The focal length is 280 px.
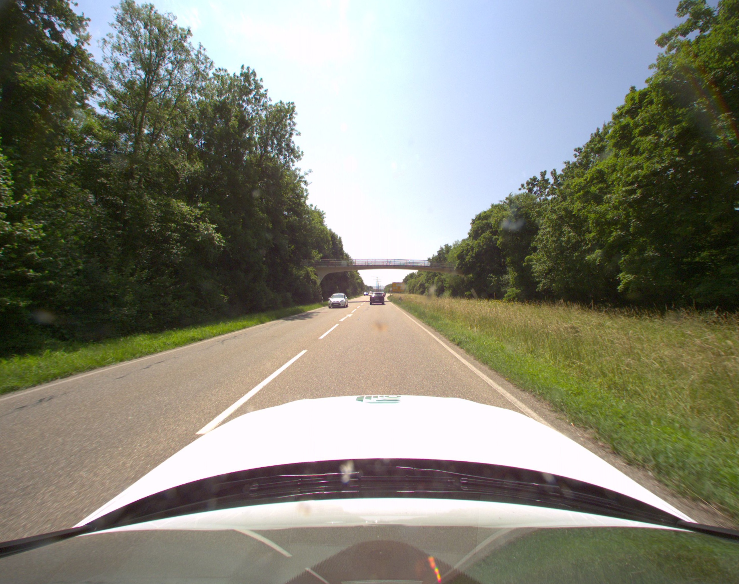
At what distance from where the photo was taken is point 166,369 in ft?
19.4

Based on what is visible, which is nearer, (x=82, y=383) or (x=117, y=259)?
(x=82, y=383)

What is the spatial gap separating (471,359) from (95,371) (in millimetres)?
8053

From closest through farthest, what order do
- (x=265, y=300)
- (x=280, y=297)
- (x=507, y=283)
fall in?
(x=265, y=300) < (x=280, y=297) < (x=507, y=283)

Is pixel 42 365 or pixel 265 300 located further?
pixel 265 300

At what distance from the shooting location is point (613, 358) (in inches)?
178

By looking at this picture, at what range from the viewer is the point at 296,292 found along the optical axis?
3483cm

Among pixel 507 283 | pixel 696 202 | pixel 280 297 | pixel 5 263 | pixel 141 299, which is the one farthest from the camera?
pixel 507 283

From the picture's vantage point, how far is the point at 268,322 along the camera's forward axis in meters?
15.0

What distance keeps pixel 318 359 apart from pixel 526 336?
5374mm

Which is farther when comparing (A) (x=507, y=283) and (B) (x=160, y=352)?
(A) (x=507, y=283)

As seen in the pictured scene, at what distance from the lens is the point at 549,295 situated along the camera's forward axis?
32.4 metres

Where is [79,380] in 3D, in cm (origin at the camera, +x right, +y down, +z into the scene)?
(-558, 168, 522)

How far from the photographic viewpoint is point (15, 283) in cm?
721

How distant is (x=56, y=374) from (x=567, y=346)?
1009 centimetres

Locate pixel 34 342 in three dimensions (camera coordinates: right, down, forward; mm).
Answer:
(-9144, 1386, 7429)

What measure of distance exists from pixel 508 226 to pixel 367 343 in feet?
107

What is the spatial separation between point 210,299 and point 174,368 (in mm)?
12040

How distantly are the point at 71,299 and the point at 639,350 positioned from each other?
15.7 meters

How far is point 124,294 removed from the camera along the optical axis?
10.7 m

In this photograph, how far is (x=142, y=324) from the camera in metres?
11.2

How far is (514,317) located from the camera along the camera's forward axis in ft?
26.8

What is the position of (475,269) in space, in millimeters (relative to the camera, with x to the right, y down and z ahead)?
(15181, -3144, 41595)
